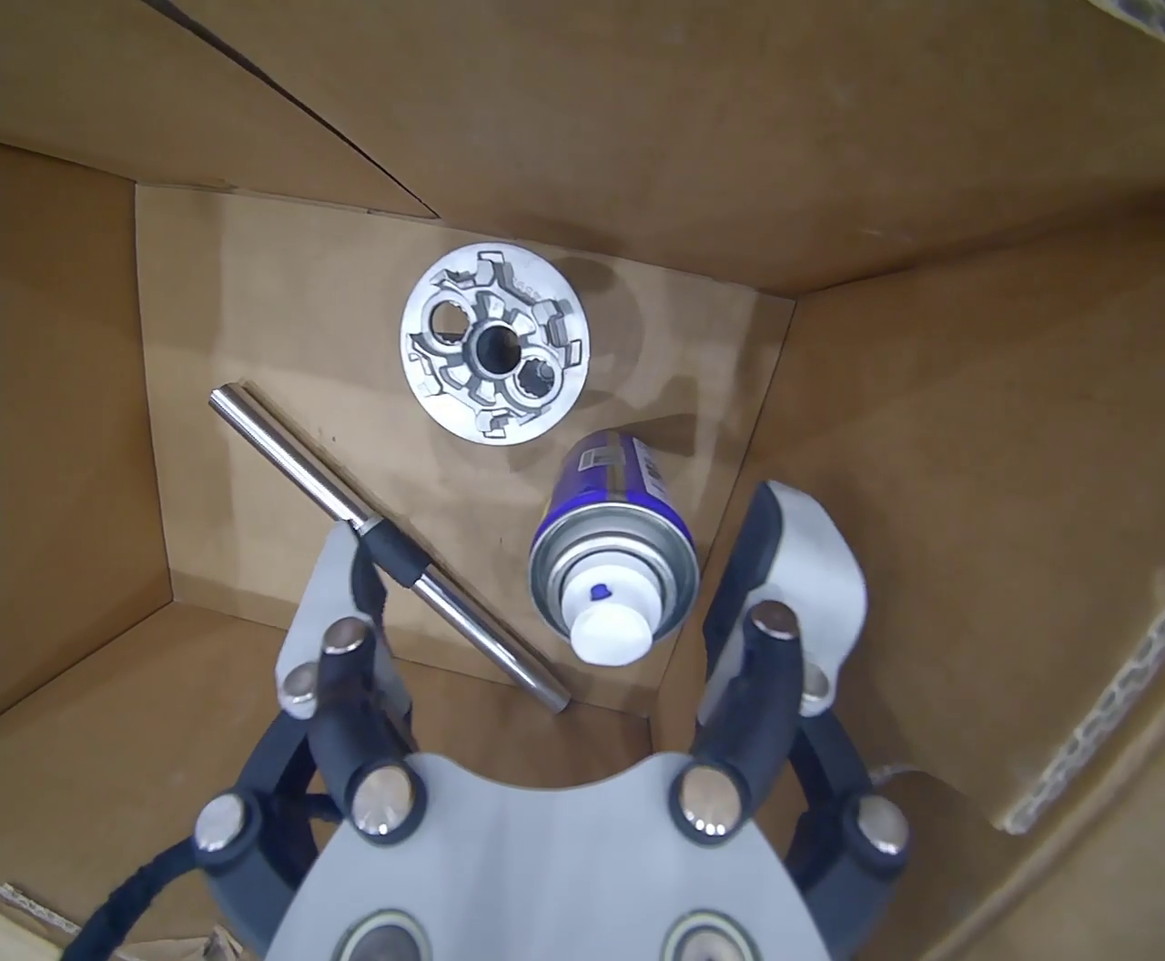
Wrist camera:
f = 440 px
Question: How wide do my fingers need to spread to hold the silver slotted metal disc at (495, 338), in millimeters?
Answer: Somewhere near 60 mm.

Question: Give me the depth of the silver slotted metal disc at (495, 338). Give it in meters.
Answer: 0.140 m, roughly.

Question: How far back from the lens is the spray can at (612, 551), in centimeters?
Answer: Roughly 10.6 cm.

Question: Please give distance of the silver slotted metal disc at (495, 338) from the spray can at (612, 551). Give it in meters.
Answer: roughly 0.080 m

